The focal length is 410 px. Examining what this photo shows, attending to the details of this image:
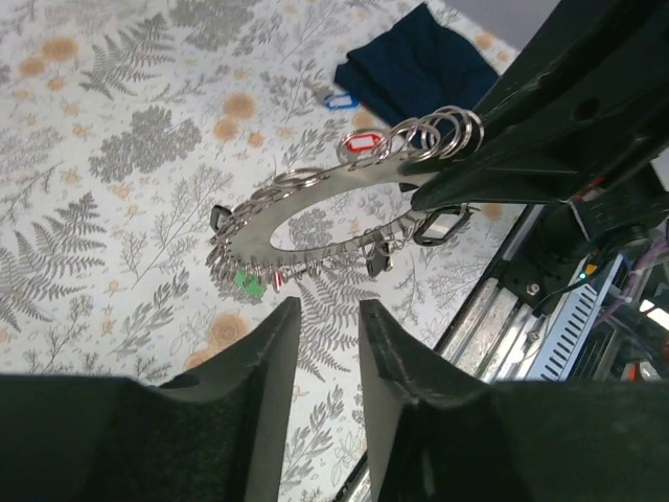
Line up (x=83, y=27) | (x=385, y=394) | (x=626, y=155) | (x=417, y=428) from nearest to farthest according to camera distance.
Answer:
(x=417, y=428)
(x=385, y=394)
(x=626, y=155)
(x=83, y=27)

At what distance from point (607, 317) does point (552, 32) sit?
1.428 ft

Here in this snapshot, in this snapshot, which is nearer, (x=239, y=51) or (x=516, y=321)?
(x=516, y=321)

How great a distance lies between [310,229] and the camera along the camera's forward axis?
469mm

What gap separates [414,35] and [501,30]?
194 millimetres

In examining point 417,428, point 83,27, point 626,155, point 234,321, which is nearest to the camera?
point 417,428

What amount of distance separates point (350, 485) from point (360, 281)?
20.3 cm

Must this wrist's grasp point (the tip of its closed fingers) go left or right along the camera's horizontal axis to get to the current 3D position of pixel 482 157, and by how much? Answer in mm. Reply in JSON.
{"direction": "right", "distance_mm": 67}

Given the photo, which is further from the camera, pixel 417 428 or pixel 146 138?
pixel 146 138

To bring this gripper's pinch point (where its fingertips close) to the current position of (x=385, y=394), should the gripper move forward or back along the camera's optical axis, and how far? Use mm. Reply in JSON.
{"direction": "back", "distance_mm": 77}

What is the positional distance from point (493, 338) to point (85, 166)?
500 millimetres

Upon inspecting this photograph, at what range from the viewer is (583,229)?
41.4cm

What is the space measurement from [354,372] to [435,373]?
35.3 centimetres

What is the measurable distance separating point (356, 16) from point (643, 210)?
469 millimetres

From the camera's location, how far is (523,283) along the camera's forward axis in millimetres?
474

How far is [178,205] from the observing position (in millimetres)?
456

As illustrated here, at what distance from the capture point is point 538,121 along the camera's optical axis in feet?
0.54

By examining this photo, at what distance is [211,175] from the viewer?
475mm

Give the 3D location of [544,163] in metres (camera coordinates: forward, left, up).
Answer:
(0.185, -0.095, 0.043)

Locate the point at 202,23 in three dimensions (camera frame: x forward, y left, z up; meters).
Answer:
(0.557, 0.187, 0.322)

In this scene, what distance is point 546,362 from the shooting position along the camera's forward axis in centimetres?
45.2

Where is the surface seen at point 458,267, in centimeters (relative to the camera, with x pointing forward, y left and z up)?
(48.0, -14.3, -1.3)

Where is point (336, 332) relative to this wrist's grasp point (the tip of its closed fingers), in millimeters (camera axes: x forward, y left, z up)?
(282, -3, -61)

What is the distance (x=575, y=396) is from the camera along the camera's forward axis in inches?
1.29

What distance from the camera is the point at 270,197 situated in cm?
17.3

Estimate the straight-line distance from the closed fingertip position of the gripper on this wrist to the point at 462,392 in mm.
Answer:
85

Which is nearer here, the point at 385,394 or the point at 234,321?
the point at 385,394
